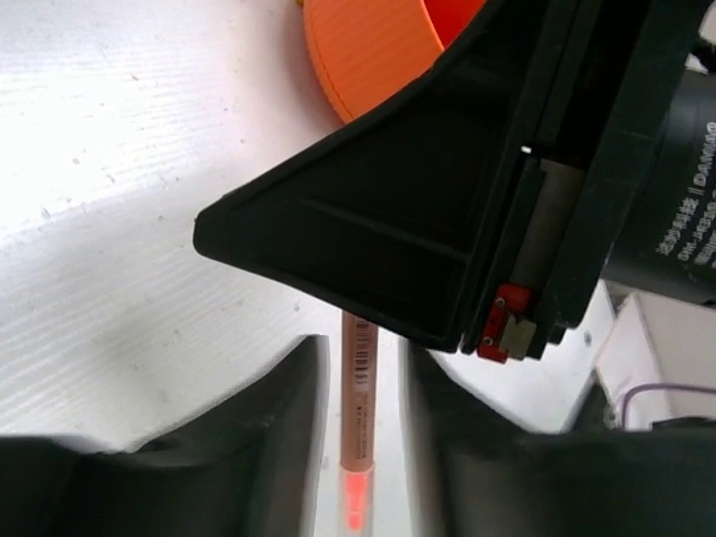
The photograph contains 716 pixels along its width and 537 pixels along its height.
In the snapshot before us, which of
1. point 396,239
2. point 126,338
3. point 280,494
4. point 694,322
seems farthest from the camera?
point 694,322

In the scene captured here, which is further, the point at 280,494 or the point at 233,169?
the point at 233,169

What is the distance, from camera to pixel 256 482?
0.074 metres

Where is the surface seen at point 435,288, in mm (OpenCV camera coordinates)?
(19, 5, 125)

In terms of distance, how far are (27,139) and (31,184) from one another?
0.017 m

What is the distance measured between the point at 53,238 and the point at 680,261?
20.8cm

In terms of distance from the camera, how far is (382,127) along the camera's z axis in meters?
0.122

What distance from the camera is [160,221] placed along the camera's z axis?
0.762 ft

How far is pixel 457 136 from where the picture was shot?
11.7 centimetres

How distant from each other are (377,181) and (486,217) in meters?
0.028

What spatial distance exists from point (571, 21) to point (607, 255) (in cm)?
4.7

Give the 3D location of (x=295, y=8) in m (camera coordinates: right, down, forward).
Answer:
(-0.037, -0.157, 0.318)

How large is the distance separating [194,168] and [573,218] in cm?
19.3

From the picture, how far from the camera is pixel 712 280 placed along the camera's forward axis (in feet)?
0.386

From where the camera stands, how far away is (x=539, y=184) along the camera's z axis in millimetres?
111

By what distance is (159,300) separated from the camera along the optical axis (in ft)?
0.738

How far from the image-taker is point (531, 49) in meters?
0.105

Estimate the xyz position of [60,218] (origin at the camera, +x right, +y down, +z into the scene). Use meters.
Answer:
(-0.115, -0.019, 0.204)

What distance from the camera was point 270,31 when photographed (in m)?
0.300

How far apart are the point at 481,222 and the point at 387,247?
0.080 ft

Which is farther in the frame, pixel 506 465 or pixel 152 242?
pixel 152 242

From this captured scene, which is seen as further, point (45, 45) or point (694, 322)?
point (694, 322)

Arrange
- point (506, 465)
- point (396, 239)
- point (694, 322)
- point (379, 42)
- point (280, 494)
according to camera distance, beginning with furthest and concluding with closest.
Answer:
point (694, 322), point (379, 42), point (396, 239), point (280, 494), point (506, 465)
